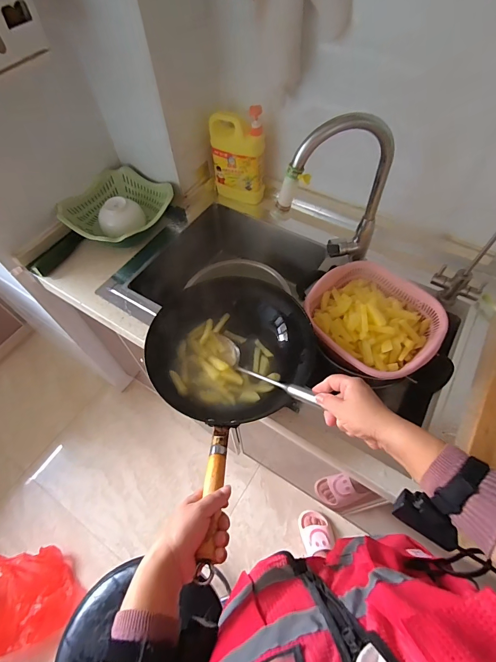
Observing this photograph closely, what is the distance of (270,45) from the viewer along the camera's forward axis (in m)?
0.675

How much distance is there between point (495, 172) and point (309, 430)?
2.068 ft

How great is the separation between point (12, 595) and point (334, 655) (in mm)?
1191

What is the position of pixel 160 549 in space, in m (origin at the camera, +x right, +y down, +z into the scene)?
(-0.102, 0.254, 0.394)

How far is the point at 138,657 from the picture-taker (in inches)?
12.83

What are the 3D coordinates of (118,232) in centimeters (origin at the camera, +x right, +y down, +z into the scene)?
(-33.8, -25.5, 88.2)

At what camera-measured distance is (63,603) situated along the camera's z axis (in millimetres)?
1060

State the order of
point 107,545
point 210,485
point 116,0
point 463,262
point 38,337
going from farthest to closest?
point 38,337 → point 107,545 → point 463,262 → point 116,0 → point 210,485

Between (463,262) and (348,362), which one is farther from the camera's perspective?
(463,262)

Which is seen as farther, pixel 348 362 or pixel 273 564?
pixel 348 362

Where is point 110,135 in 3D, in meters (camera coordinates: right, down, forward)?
(-0.364, -0.517, 0.898)

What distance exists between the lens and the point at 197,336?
0.714m

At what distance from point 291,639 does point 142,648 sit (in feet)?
0.482

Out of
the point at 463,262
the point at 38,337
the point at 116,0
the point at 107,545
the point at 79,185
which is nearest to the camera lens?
the point at 116,0

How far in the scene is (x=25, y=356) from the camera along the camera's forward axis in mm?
1479

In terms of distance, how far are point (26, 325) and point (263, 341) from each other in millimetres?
1263

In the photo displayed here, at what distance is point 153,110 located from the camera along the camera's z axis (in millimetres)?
766

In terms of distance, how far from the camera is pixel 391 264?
915mm

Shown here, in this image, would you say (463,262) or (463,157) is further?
(463,262)

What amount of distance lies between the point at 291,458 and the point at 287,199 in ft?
3.162

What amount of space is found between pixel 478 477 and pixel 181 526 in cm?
34.0

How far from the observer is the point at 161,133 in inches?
31.52

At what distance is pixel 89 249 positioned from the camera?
0.881m
